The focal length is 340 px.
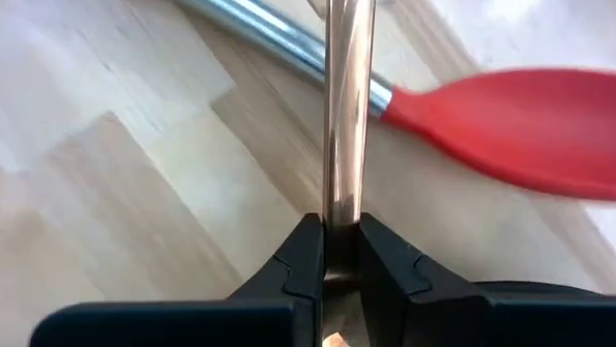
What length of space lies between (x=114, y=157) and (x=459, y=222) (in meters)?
0.138

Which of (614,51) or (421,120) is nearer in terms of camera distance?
(421,120)

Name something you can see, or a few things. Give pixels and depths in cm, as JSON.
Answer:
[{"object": "thin copper-coloured handle", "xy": [346, 104], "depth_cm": 9.2}]

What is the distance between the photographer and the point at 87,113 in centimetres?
12.7

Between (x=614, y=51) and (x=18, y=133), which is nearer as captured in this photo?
(x=18, y=133)

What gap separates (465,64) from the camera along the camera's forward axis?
0.464ft

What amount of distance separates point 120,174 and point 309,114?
0.247ft

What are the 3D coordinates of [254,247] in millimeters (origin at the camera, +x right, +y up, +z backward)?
(-21, -28, -130)

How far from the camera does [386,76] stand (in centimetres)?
13.8

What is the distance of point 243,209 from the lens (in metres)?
0.130

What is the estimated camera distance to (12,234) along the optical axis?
0.401ft

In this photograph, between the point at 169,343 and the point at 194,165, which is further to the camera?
the point at 194,165

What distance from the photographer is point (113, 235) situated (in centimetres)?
12.5

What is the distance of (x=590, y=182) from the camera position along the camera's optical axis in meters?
0.119

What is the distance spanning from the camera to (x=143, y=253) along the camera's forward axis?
126 mm

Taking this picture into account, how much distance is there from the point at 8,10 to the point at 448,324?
17.4 centimetres

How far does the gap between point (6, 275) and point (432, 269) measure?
0.145 m

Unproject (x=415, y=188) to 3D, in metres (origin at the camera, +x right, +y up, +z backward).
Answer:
(0.044, -0.006, -0.137)
